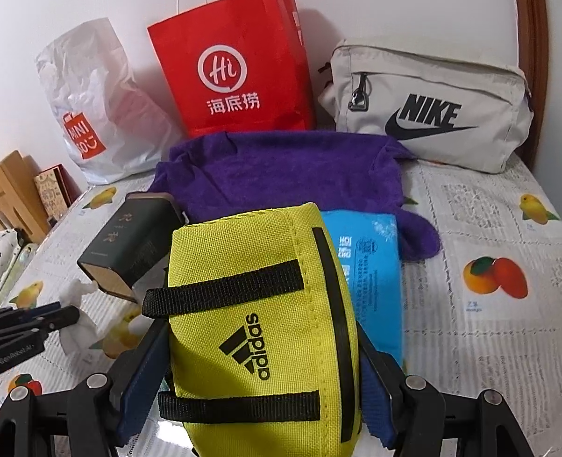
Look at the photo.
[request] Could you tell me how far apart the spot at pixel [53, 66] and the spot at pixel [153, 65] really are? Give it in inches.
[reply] Looks like 9.3 in.
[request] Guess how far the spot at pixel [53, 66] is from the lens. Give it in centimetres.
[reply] 31.4 cm or so.
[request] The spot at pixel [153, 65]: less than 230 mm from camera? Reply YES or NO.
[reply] NO
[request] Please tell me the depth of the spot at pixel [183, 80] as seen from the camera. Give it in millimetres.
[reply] The camera is 432 mm from the spot at pixel [183, 80].
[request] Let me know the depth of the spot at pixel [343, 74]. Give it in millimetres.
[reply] Approximately 411 mm.
